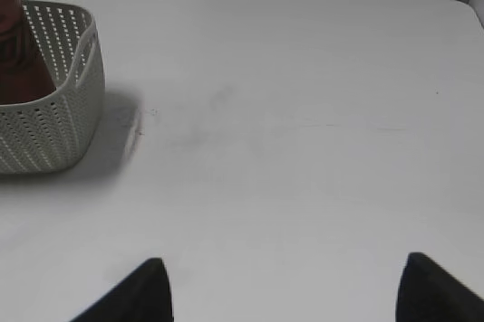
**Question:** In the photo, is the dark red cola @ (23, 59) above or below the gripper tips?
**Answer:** above

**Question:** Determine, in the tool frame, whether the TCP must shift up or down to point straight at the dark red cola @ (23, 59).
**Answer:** up

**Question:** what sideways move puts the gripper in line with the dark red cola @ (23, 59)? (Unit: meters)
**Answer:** left: 0.197 m

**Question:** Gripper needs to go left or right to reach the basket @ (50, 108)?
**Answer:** left

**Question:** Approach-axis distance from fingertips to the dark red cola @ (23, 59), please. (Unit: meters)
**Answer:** ~0.262 m

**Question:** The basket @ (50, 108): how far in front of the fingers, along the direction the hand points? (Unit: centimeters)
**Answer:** ~23.7 cm

